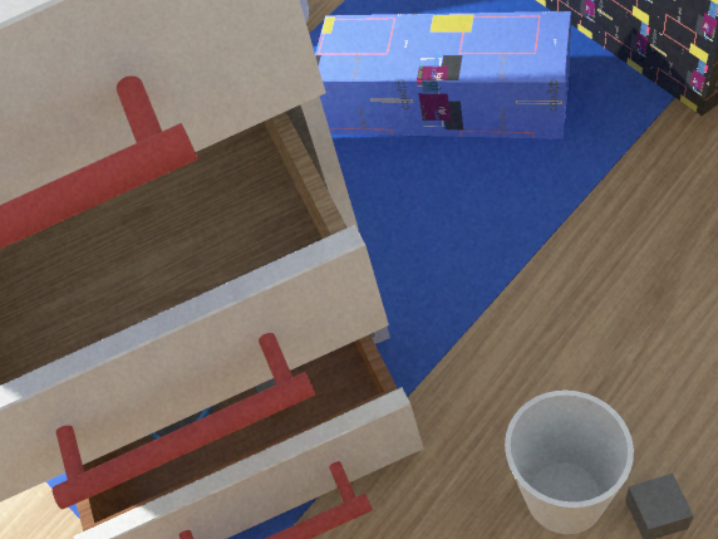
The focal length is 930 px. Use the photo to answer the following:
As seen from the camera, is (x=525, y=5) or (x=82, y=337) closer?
(x=82, y=337)

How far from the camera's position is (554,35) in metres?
0.70

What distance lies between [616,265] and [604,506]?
0.657 feet

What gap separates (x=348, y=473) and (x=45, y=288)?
0.726ft

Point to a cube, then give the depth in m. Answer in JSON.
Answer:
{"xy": [658, 508], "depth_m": 0.550}

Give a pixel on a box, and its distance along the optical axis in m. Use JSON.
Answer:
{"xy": [446, 74], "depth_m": 0.696}

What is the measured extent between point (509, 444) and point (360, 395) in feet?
0.44

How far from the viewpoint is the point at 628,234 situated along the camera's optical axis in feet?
2.23

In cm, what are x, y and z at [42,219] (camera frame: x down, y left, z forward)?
(-1.4, 8.6, 24.5)

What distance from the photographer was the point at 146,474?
0.62 m

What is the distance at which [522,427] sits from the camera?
54.0 centimetres

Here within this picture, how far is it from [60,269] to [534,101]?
37.2 centimetres

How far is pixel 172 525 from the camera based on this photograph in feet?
1.79

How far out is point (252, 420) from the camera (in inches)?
15.66

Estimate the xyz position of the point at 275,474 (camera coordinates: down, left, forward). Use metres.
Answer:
(0.121, 0.049, 0.545)

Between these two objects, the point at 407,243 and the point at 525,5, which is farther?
the point at 525,5

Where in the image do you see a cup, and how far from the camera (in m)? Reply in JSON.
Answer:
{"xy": [567, 457], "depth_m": 0.589}

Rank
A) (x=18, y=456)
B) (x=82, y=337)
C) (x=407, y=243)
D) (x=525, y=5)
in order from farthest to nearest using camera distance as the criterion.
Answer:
(x=525, y=5)
(x=407, y=243)
(x=82, y=337)
(x=18, y=456)

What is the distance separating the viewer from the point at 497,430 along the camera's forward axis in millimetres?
617

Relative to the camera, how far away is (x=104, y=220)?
518 millimetres
